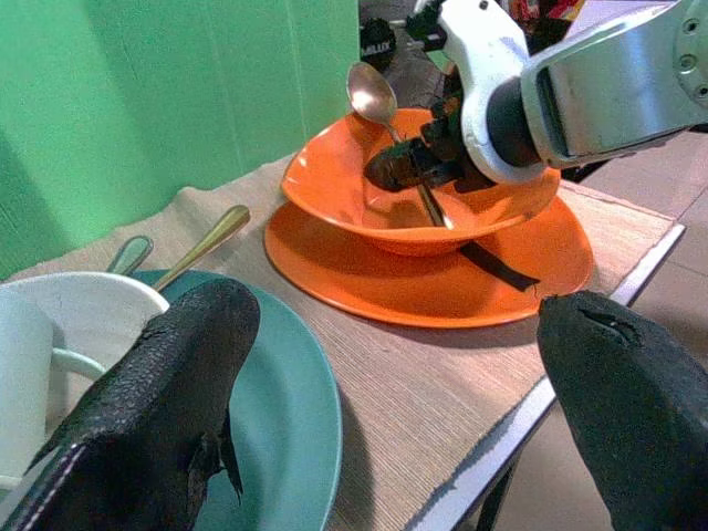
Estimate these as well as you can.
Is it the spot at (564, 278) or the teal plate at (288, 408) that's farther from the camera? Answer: the spot at (564, 278)
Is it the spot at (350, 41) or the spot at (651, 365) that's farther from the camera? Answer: the spot at (350, 41)
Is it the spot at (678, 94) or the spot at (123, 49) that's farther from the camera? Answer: the spot at (123, 49)
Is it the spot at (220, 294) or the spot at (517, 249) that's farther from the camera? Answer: the spot at (517, 249)
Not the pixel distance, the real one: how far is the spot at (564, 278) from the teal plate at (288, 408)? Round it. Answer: 18 cm
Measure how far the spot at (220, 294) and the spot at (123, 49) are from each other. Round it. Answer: 30 cm
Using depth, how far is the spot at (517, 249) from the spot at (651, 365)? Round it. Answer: 24 cm
